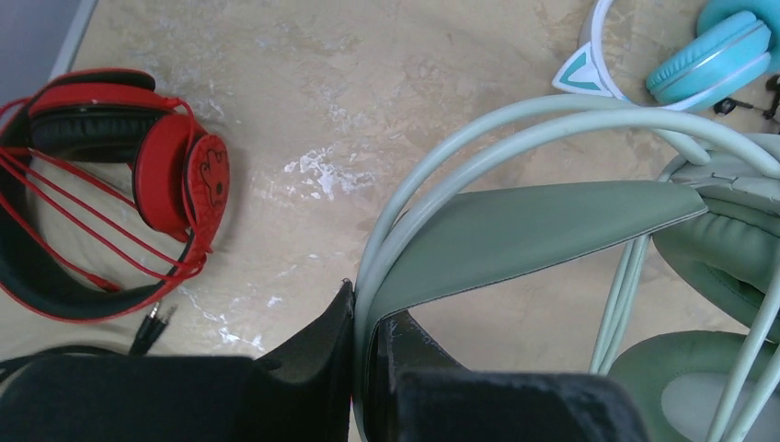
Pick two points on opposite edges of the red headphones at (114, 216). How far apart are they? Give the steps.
Physical size ≈ 17.2 cm
Endpoints: (114, 69), (114, 316)
Apparent size = 316 − 69 = 247 px
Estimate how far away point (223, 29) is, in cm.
33.2
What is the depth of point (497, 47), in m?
0.362
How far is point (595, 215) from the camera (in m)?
0.115
